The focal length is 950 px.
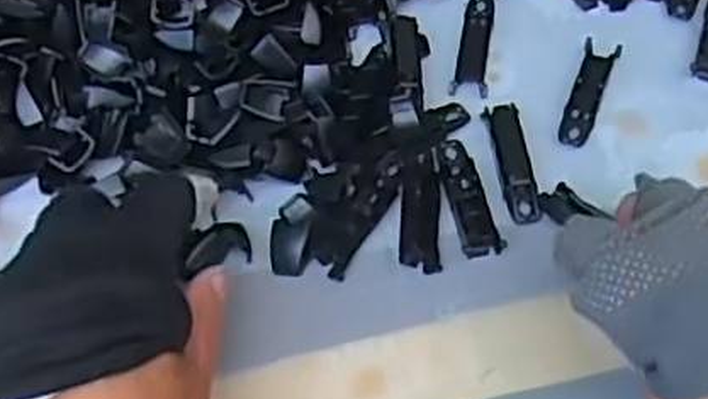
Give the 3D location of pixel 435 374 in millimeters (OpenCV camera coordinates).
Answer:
(33, 70, 386)

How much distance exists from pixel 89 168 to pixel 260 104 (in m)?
0.081

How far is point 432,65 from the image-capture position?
0.472 m

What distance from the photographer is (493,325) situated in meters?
0.392

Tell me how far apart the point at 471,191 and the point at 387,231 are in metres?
0.042

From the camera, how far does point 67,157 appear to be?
43.9cm

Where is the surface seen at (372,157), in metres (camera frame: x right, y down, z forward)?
(0.009, -0.019, 0.432)

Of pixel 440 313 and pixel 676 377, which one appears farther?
pixel 440 313

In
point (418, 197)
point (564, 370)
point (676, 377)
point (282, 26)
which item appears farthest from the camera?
point (282, 26)

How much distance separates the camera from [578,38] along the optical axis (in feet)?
1.543

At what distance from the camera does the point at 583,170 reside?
42.7 cm

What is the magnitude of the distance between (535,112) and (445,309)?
0.369 feet

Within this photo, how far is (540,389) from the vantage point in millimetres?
373

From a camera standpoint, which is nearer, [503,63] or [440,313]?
[440,313]

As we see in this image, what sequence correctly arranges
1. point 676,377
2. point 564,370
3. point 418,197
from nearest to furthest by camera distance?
point 676,377 < point 564,370 < point 418,197

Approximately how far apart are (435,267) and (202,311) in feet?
0.343

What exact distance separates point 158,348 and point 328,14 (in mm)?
220

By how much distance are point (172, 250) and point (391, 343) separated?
104mm

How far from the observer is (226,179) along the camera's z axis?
1.423ft

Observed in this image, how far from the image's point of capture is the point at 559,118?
1.464ft

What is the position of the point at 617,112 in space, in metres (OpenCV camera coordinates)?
(0.127, -0.042, 0.450)

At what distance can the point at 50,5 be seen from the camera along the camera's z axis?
18.28 inches
